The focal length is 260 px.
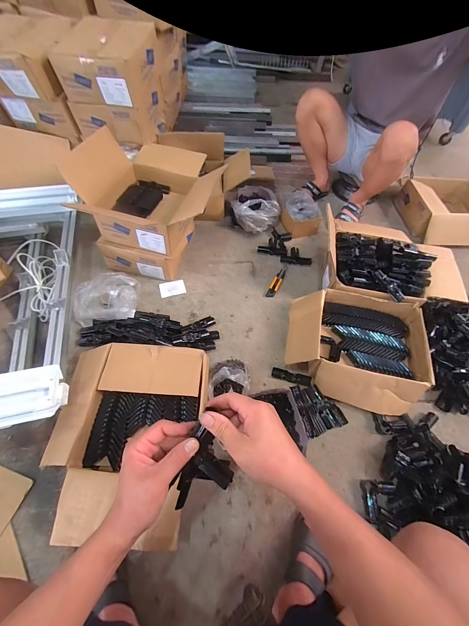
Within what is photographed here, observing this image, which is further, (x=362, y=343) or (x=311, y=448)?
(x=362, y=343)

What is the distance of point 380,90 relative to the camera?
3.625 ft

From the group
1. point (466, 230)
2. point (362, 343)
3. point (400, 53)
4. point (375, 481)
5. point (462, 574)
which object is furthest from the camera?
point (466, 230)

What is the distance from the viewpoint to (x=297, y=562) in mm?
589

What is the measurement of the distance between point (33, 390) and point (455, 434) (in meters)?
1.174

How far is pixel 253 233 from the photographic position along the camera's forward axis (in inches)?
47.83

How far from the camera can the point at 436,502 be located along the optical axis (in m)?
0.622

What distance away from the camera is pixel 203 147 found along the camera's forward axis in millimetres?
1206

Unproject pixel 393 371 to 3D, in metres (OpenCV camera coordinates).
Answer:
(0.491, 0.180, 0.810)

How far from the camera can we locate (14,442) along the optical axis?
74.9 centimetres

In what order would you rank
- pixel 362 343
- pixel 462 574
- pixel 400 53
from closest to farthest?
pixel 462 574
pixel 362 343
pixel 400 53

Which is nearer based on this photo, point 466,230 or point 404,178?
point 466,230

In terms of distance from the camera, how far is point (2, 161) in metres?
1.137

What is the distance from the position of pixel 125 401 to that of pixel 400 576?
68.0cm

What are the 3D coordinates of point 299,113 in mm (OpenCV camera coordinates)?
(285, -870, 1147)

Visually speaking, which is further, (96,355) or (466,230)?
(466,230)

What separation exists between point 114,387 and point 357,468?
706mm

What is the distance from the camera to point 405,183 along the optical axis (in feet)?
4.461

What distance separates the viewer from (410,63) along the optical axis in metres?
1.003

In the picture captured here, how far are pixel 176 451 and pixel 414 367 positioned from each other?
0.790m

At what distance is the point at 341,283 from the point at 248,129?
1373 millimetres

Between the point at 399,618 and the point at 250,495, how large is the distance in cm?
50.9

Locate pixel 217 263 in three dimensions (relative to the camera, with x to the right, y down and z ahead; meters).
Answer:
(-0.073, -0.207, 1.100)
